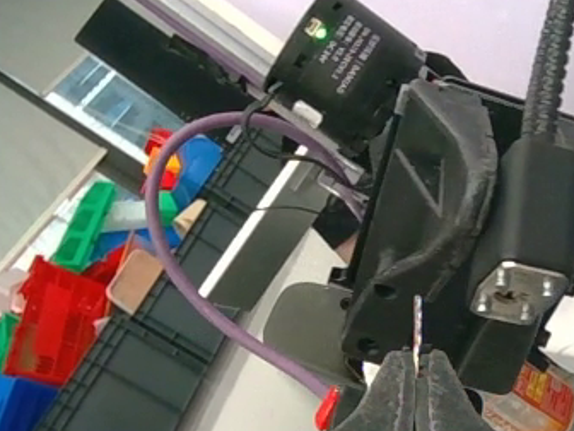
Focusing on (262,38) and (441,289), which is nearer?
(441,289)

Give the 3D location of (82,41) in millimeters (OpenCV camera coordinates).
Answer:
(-218, -189, 886)

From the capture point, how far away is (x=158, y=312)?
8.071 ft

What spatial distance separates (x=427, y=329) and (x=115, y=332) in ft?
7.230

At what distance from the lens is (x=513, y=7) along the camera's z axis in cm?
62.1

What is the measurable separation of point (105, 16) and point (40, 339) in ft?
5.312

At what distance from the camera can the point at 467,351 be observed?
0.247 meters

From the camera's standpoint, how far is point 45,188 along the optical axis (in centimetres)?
295.7

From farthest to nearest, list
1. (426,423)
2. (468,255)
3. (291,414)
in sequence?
(291,414) → (468,255) → (426,423)

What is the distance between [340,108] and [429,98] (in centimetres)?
9.8

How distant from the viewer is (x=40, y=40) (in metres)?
3.374

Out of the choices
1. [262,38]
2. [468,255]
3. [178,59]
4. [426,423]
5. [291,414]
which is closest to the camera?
[426,423]

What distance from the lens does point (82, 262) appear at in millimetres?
2622

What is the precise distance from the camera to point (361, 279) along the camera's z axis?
25.5 cm

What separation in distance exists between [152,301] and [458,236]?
2362 mm

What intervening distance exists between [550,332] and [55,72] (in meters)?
3.052

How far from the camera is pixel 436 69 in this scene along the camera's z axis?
1.077ft

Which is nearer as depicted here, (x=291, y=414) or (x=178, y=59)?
(x=178, y=59)

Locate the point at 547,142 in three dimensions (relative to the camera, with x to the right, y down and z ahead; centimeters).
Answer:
(6.3, -1.8, 17.2)

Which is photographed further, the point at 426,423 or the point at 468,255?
the point at 468,255

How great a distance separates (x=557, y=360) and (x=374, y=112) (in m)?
0.331

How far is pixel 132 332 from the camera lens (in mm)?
2379

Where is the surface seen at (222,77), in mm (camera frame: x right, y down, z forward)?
(-54, -125, 714)
